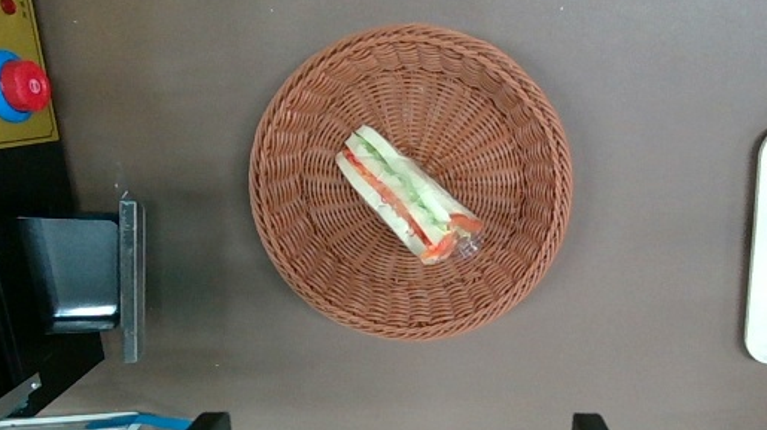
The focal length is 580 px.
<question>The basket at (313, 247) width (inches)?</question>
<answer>11.6 inches</answer>
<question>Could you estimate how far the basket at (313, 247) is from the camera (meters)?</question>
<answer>0.576 meters</answer>
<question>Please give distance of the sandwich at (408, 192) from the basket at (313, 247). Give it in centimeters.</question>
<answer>14.3 centimeters</answer>
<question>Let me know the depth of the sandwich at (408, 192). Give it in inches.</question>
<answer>19.2 inches</answer>
